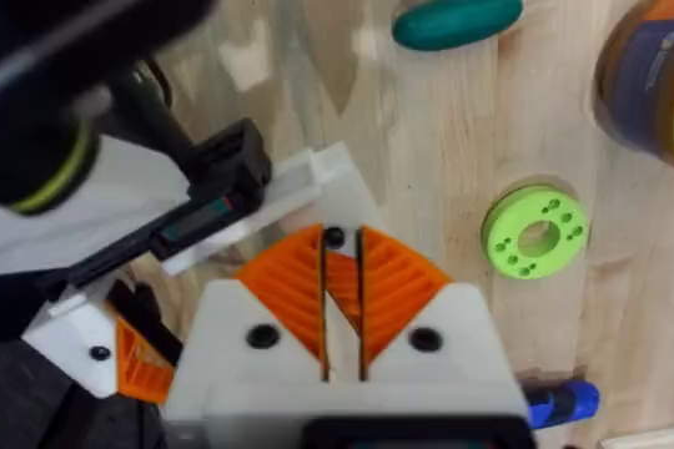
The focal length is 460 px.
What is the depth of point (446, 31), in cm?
30.7
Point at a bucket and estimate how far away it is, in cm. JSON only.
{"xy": [659, 67], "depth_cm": 28.3}
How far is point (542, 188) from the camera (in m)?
0.383
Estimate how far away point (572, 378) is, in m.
0.509
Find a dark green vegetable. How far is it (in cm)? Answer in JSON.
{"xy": [456, 21], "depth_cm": 30.4}
